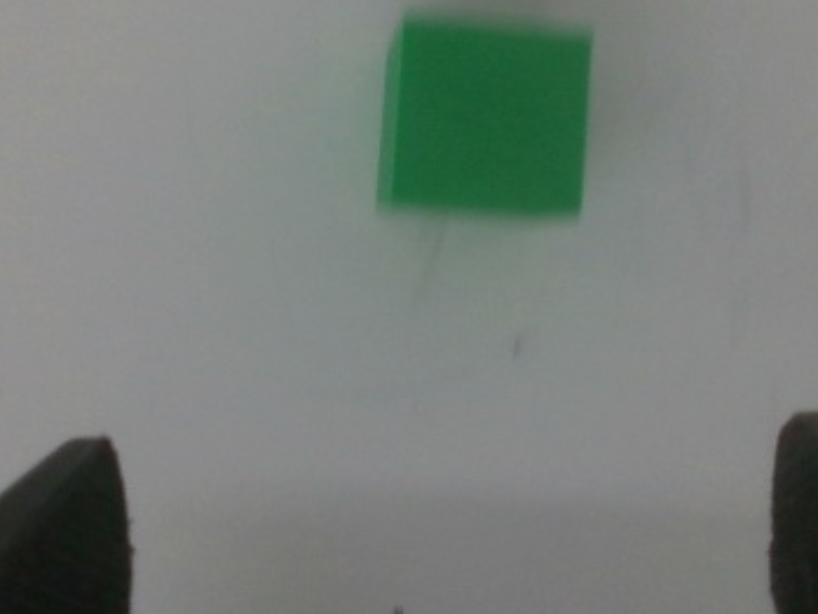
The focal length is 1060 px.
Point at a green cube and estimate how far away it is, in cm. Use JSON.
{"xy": [486, 116], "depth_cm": 26.7}
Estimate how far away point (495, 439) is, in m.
0.319
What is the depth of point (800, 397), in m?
0.328
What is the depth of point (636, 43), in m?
0.326
